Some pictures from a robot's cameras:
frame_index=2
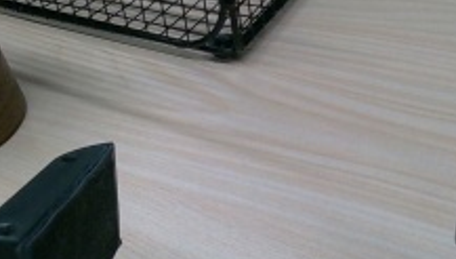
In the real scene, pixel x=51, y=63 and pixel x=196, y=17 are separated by 3.4 in, point to point.
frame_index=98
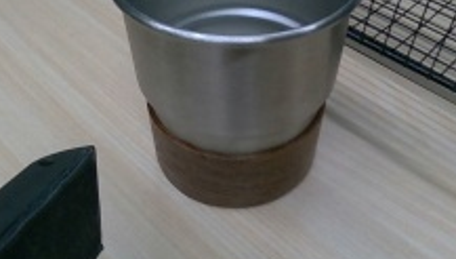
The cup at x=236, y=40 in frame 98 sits 4.5 in from the camera.
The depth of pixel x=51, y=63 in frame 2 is 10.1 in.
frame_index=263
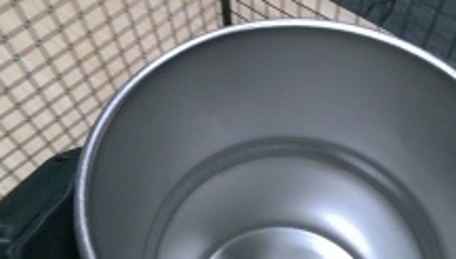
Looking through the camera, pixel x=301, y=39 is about 3.6 in away.
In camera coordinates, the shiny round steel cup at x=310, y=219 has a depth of 4.6 in.
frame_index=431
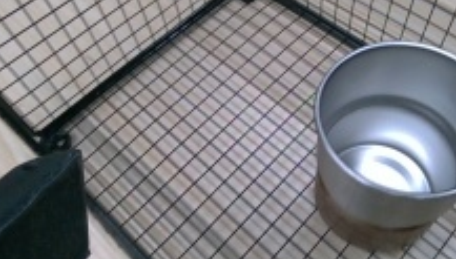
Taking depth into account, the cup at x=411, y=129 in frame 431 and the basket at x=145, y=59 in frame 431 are 7.4 in apart.
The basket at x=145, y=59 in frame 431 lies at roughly 13.1 in from the camera.
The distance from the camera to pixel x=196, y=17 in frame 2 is 10.9 in.
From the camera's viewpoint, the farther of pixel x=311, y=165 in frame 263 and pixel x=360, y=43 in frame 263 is pixel x=311, y=165 in frame 263.
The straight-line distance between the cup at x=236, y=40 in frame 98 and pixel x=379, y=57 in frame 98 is 5.8 in.
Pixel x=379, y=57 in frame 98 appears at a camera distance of 9.4 in.
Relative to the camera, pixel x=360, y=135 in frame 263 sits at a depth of 4.0 in.
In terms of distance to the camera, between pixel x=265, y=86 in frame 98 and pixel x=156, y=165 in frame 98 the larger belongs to pixel x=156, y=165 in frame 98.
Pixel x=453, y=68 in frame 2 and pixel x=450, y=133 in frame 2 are 1.9 in apart.
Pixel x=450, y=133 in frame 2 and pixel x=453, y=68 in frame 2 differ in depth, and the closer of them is pixel x=450, y=133 in frame 2.
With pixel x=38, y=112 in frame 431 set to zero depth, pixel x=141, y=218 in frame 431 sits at -2.0 in.
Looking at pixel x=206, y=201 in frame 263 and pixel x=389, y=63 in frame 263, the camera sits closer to pixel x=389, y=63 in frame 263.
